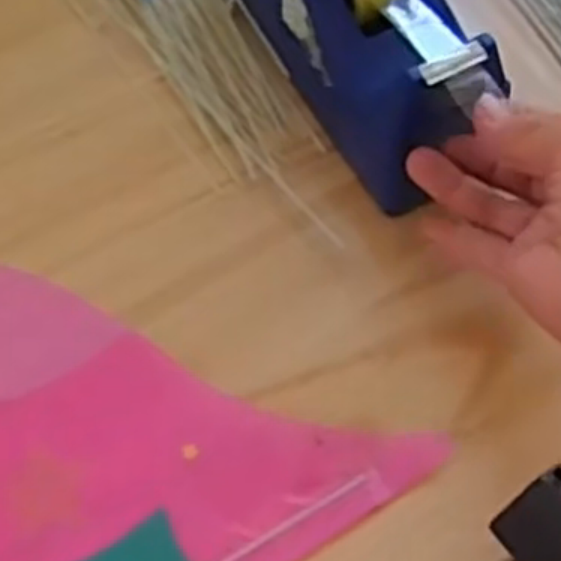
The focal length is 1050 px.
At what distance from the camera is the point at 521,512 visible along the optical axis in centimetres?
34.3

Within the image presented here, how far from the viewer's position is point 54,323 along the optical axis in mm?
518

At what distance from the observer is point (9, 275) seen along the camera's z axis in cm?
53.4

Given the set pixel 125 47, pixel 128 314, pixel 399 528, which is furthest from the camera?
pixel 125 47

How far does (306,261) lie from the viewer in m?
0.515

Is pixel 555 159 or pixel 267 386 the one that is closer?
pixel 555 159

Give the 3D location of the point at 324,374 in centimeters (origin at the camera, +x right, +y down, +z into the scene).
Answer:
(2.1, 4.4, 49.3)

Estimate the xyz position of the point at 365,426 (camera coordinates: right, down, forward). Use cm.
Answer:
(3.9, 6.6, 48.2)

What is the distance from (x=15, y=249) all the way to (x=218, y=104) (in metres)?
0.129

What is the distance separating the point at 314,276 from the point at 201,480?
0.364 ft

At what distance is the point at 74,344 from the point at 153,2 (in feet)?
0.670

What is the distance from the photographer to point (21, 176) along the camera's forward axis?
556 millimetres

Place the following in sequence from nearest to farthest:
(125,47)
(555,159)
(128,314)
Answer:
1. (555,159)
2. (128,314)
3. (125,47)

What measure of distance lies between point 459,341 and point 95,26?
10.71 inches

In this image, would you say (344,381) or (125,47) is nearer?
(344,381)

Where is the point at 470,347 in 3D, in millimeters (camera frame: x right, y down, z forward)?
(89, 31, 495)

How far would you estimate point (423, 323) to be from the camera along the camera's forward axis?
499mm

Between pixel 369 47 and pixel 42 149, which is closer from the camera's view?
pixel 369 47

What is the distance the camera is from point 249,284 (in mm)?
515

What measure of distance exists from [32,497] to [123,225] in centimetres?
14.3

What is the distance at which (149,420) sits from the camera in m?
0.488

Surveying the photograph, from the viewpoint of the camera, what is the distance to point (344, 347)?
499mm

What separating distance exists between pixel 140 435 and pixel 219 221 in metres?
0.116
